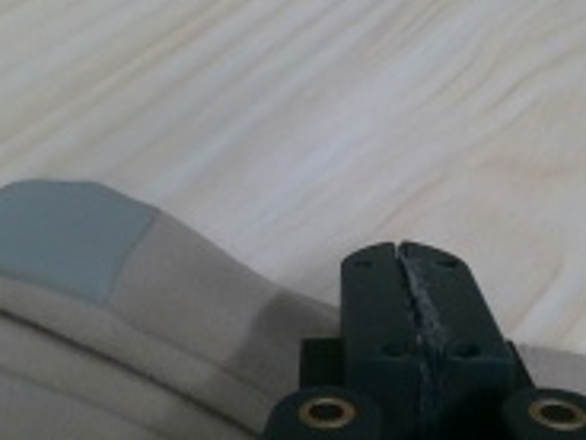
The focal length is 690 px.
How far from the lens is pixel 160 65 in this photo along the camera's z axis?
0.449ft

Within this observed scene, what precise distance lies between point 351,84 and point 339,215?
2.9 centimetres

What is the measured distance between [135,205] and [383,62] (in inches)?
2.41

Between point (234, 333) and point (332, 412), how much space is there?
0.087 feet

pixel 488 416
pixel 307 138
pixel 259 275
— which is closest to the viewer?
pixel 488 416

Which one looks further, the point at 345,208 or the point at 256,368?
the point at 345,208

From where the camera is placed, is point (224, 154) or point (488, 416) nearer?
point (488, 416)

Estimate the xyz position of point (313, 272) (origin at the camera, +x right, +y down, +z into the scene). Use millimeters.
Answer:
(4, 9, 120)

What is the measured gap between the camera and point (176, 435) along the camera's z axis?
0.09 m

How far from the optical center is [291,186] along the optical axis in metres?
0.13

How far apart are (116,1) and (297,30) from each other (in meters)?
0.04

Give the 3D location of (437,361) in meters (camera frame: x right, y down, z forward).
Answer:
(0.016, 0.016, 0.075)

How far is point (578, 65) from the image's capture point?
0.479 feet

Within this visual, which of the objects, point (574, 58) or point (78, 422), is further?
point (574, 58)

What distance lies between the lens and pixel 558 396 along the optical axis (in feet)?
0.23

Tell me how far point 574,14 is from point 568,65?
0.01 metres

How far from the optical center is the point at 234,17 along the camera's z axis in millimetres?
144

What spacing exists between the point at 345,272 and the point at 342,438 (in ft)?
0.10

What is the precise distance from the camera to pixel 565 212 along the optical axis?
5.12 inches

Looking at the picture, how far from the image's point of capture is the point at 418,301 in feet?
0.28

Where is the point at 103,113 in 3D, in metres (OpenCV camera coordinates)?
(-0.035, -0.020, 0.131)

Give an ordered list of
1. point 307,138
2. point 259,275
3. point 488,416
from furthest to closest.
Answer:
1. point 307,138
2. point 259,275
3. point 488,416

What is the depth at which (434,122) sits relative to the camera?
0.14 m
